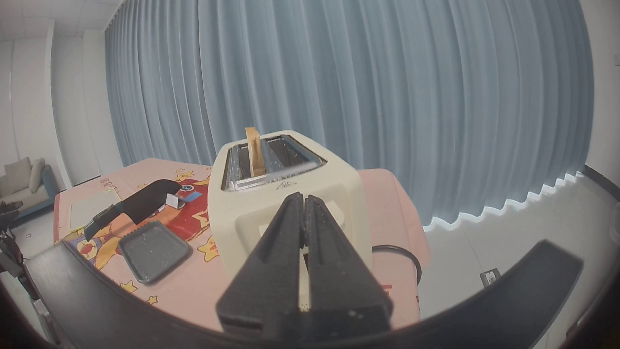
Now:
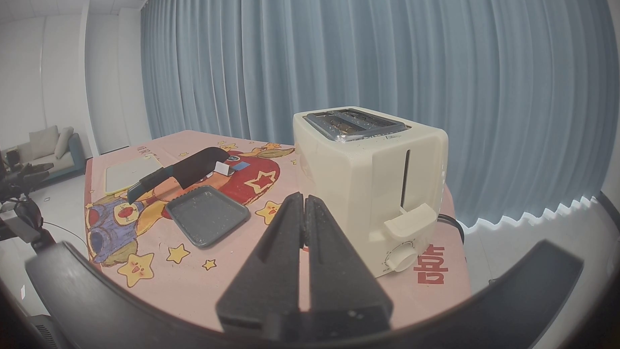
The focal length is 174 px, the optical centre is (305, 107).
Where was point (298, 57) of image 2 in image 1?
[257, 73]
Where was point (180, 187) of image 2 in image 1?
[133, 223]
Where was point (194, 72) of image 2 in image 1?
[157, 94]
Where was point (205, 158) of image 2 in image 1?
[155, 191]
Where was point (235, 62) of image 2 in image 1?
[196, 82]
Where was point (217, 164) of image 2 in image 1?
[168, 196]
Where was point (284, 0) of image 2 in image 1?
[240, 15]
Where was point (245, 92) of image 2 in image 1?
[207, 113]
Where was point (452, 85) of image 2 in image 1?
[414, 87]
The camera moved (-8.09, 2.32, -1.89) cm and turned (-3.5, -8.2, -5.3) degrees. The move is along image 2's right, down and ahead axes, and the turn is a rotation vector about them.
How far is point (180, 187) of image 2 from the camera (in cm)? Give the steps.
In image 1: (133, 223)
Lens distortion: too large to triangulate
Depth ≈ 33.4 cm
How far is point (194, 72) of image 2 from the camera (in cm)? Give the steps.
In image 1: (157, 94)
Lens distortion: too large to triangulate
Depth ≈ 162.5 cm
